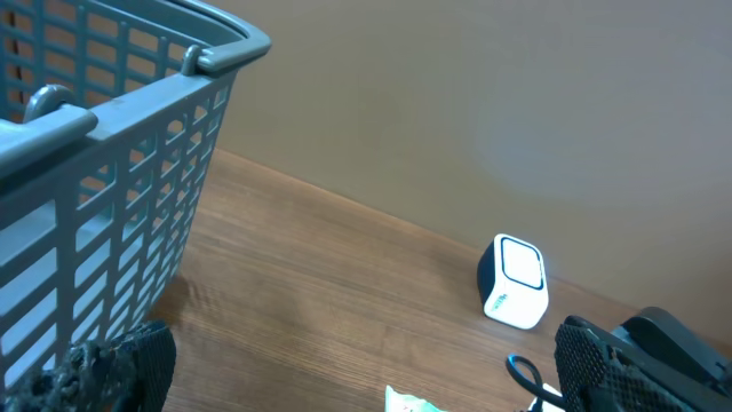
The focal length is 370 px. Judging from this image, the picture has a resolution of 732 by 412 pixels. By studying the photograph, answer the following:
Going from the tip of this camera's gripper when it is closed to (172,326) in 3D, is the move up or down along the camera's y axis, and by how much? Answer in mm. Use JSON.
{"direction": "down", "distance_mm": 85}

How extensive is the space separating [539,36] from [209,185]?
1.795 ft

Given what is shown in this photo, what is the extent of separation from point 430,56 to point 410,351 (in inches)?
16.90

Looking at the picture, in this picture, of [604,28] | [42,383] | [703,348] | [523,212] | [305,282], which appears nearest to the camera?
[42,383]

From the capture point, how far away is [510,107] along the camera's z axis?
0.595 m

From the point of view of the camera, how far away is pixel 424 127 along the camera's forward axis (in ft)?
2.057

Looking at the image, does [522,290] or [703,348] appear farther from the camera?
[522,290]

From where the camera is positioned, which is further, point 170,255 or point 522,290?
point 522,290

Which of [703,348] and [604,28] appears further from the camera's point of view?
[604,28]

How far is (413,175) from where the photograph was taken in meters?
0.671

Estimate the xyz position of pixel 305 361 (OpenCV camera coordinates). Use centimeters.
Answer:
(-6.4, 16.2, 38.8)

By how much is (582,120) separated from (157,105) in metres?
0.623

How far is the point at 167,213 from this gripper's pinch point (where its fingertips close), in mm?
221

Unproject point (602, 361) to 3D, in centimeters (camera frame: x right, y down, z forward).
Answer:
(4.8, 3.2, 7.5)

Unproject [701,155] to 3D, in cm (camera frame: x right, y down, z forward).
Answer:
(54.2, -8.4, 59.5)

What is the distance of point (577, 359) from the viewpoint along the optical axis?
0.273 feet

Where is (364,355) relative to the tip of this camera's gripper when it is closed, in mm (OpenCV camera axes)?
(-2, 135, 325)

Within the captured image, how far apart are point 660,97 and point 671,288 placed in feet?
1.290

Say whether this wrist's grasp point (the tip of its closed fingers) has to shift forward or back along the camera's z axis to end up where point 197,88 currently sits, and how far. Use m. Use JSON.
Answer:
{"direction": "forward", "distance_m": 0.087}

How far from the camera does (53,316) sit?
0.156m

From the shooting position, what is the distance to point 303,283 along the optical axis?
0.481 m

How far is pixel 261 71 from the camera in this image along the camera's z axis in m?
0.614

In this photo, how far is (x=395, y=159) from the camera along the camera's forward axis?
0.660 metres

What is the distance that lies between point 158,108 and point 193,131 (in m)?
0.094

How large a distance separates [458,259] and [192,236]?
435 mm

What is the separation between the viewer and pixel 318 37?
578mm

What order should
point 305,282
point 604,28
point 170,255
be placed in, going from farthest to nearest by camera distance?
1. point 604,28
2. point 305,282
3. point 170,255
